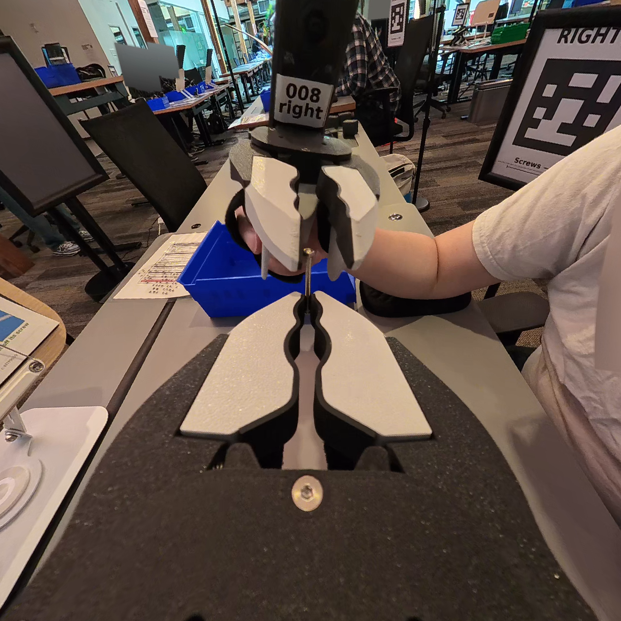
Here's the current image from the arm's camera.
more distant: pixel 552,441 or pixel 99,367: Pixel 99,367.
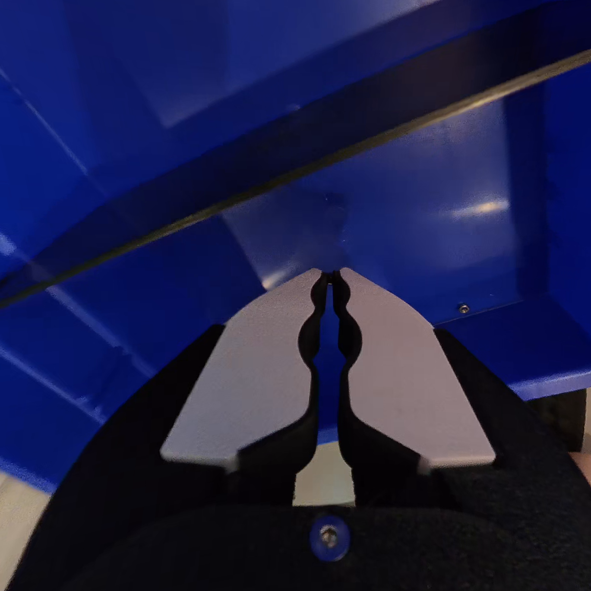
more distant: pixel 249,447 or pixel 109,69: Pixel 109,69.
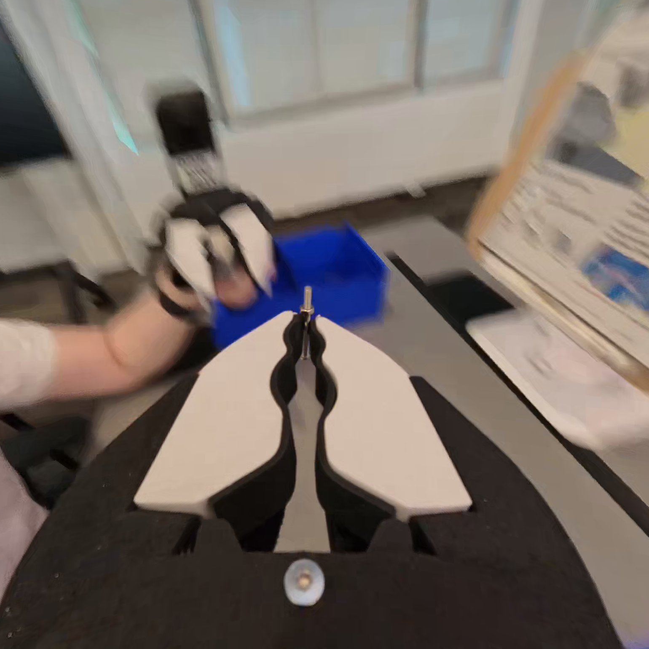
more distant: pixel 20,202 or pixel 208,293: Pixel 20,202.
